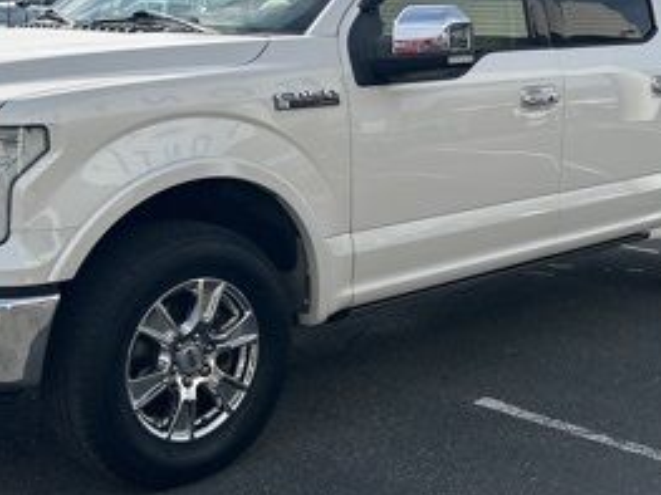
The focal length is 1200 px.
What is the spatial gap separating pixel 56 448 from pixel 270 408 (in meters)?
0.82

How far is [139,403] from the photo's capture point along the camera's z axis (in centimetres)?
406

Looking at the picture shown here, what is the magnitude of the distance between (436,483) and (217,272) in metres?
1.09

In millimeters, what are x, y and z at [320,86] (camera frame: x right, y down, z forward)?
(-36, -593, 4402)

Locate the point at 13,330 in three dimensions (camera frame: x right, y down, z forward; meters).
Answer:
(-0.94, 0.25, 3.64)

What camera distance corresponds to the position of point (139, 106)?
3.88 m

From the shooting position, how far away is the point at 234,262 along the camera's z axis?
13.7ft

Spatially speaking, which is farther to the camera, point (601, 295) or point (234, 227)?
point (601, 295)

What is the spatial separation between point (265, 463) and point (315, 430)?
0.38 meters

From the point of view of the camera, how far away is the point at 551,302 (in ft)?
22.5

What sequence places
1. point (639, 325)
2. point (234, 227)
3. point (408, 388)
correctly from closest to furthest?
point (234, 227), point (408, 388), point (639, 325)

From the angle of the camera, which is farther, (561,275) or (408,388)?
(561,275)

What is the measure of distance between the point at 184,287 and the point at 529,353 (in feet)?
7.68

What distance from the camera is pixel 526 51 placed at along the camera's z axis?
5.29 m

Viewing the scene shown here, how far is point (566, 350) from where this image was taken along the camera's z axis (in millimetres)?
5938

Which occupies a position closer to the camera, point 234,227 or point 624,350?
point 234,227

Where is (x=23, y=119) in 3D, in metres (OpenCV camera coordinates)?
(-0.91, -0.38, 3.61)

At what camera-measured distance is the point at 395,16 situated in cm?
466

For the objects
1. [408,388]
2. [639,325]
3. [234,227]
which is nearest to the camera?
[234,227]

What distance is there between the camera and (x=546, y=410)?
5.08 metres

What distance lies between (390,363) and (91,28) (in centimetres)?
208

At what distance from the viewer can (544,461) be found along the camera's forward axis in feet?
14.9

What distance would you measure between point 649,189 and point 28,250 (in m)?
3.60
